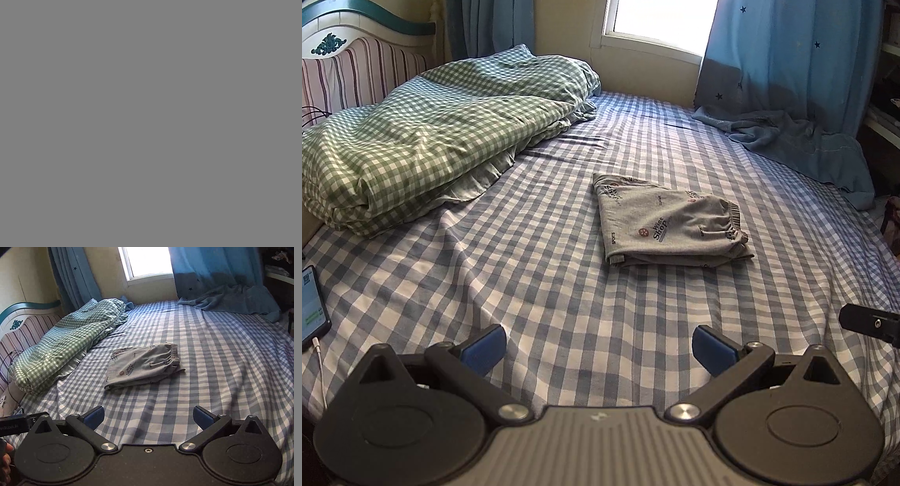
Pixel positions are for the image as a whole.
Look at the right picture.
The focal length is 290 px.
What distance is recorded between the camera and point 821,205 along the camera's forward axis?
0.779 meters

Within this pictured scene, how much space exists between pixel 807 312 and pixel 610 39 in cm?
134.3

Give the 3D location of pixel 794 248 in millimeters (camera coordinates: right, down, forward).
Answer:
(438, 8, 558)

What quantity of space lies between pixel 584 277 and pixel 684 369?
18.9 cm

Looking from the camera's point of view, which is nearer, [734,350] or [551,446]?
[551,446]

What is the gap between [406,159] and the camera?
38.9 centimetres

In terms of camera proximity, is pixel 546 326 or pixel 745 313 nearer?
pixel 546 326

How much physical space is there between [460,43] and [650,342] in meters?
1.487

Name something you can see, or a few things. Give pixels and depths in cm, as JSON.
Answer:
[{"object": "bed", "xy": [557, 299], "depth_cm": 38.2}, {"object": "pants", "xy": [665, 230], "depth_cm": 48.7}]

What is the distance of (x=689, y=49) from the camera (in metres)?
1.161

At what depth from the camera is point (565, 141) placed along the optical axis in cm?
76.2

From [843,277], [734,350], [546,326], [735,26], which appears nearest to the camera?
[734,350]

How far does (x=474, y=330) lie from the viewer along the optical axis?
1.047 feet

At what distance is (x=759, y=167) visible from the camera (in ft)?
2.877

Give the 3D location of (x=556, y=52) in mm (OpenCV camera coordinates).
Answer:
(-212, -936, 1196)

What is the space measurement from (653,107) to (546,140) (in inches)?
25.63

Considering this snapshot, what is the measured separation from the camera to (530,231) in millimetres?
476

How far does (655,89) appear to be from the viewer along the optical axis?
1.267 meters
